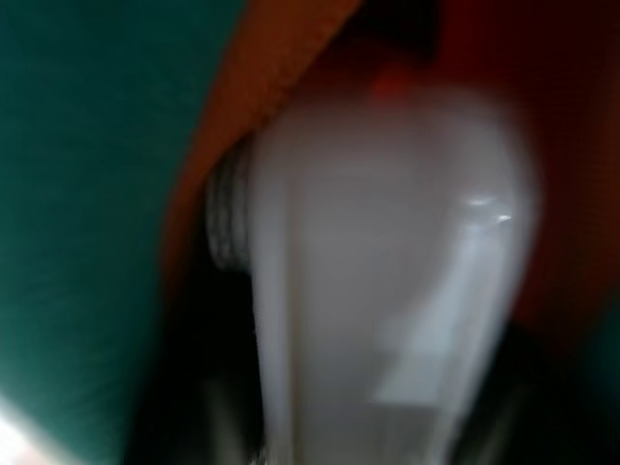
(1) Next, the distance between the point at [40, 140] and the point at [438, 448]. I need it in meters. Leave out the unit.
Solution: 0.067
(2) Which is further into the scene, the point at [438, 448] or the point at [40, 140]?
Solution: point at [438, 448]
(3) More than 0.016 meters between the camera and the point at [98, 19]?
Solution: yes
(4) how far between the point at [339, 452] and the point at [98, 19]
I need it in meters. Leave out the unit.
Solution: 0.065
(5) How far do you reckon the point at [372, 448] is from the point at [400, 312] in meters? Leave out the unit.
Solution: 0.024
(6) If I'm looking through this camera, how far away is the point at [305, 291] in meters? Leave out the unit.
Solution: 0.054
